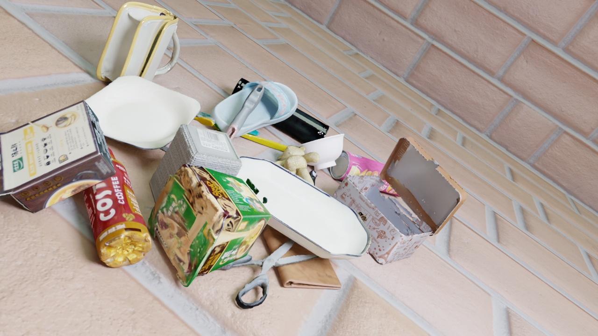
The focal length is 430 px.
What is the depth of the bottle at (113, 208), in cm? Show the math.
Edge pixels: (108, 149), (143, 255)
Actual size across the line of sight ~ 13.9 cm
Apparent size = sqrt((143 - 108)**2 + (255 - 149)**2) = 112 px
Distance from the camera = focal length * actual size / apparent size = 430 * 13.9 / 112 = 53.4 cm
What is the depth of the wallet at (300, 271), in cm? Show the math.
Edge pixels: (264, 241), (340, 284)
Actual size across the line of sight ~ 13.6 cm
Apparent size = sqrt((340 - 264)**2 + (284 - 241)**2) = 87 px
Distance from the camera = focal length * actual size / apparent size = 430 * 13.6 / 87 = 67.2 cm
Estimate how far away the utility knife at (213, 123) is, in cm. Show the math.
Edge pixels: (196, 115), (256, 135)
Actual size across the line of sight ~ 13.5 cm
Apparent size = sqrt((256 - 196)**2 + (135 - 115)**2) = 63 px
Distance from the camera = focal length * actual size / apparent size = 430 * 13.5 / 63 = 92.1 cm
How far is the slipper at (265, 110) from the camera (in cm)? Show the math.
Edge pixels: (214, 120), (294, 92)
Actual size across the line of sight ~ 18.2 cm
Apparent size = sqrt((294 - 214)**2 + (120 - 92)**2) = 85 px
Distance from the camera = focal length * actual size / apparent size = 430 * 18.2 / 85 = 92.1 cm
